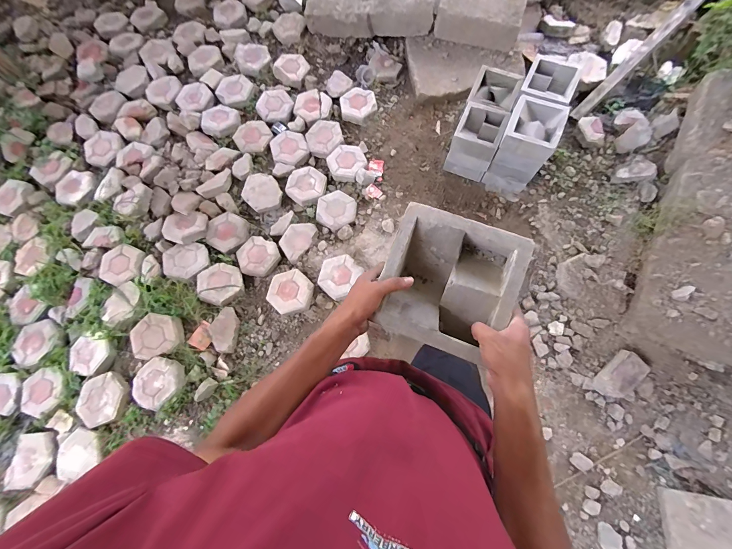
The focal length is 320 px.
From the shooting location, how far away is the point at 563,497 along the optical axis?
1.269 metres

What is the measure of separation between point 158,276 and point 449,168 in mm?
1515

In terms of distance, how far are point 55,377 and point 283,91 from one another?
1.827 m

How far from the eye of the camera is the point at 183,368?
4.359 feet

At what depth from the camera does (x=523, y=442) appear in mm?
375

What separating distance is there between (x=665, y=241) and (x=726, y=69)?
0.772 m

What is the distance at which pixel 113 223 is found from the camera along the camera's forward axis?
155.8cm

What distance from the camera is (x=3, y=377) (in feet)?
4.430

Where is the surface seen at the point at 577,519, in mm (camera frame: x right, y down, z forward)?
(830, 964, 1240)

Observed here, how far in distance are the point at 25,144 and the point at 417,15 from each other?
7.379 ft

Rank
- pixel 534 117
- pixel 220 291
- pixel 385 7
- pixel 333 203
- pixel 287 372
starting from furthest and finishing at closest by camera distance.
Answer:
pixel 385 7 > pixel 333 203 > pixel 220 291 > pixel 534 117 > pixel 287 372

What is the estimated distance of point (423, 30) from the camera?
174.4 centimetres

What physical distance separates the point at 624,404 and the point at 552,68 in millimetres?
1421

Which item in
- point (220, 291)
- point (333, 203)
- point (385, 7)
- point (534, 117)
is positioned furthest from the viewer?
point (385, 7)

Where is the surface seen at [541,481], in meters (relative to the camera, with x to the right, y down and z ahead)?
(0.196, 0.232, 0.353)

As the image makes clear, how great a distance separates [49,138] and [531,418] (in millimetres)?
2552

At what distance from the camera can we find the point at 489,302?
46.7cm

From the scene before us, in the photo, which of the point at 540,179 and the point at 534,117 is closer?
the point at 534,117

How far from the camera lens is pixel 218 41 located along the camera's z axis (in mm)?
2046

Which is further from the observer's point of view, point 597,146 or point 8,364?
point 597,146

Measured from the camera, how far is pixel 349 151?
1699 mm

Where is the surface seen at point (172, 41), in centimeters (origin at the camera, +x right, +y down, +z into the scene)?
(-121.8, -146.5, 198.3)

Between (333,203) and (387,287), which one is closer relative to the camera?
(387,287)
